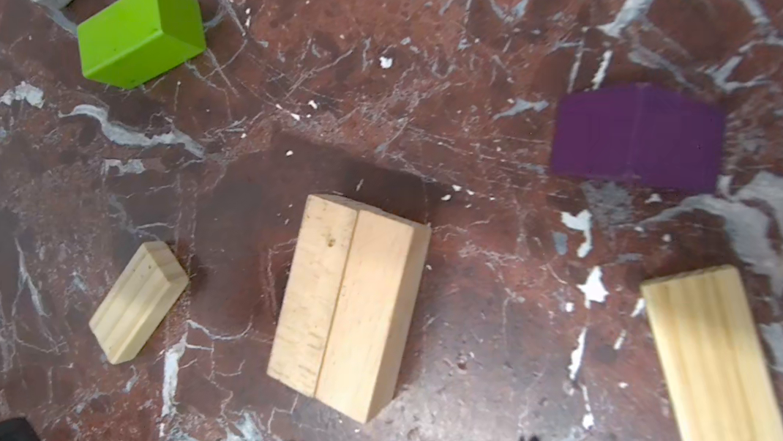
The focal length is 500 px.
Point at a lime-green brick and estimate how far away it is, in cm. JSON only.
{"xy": [143, 33], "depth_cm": 25.1}
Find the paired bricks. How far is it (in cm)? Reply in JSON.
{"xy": [349, 305], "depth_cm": 19.9}
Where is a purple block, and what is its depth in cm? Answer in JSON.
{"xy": [636, 138], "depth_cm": 16.0}
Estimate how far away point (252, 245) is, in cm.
25.5
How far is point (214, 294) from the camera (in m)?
0.264
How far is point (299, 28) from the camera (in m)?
0.251
